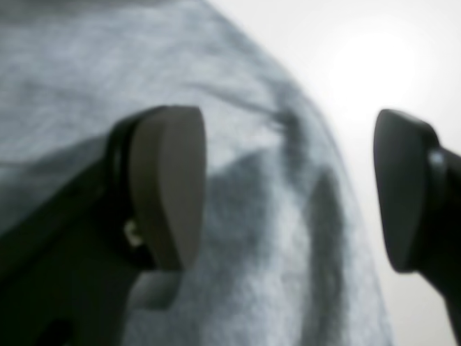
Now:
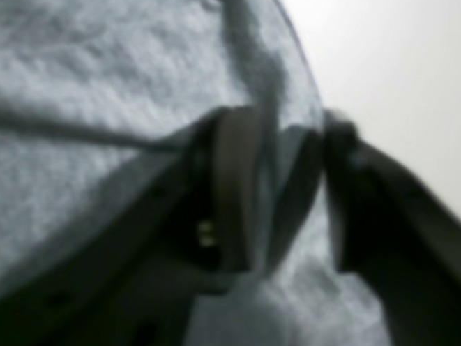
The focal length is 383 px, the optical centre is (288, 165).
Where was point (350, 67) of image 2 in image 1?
hidden
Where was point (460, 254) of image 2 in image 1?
on the gripper
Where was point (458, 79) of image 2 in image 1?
out of view
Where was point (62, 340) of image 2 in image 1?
on the gripper
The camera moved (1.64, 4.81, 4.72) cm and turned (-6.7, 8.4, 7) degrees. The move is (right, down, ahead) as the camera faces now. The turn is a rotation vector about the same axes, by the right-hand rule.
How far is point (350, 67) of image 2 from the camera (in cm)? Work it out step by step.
Same point in image 1: hidden, so can't triangulate
Depth ≈ 12.2 cm
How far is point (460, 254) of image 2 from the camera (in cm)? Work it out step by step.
Same point in image 1: it moves with the camera, so can't triangulate
Depth ≈ 6.4 cm
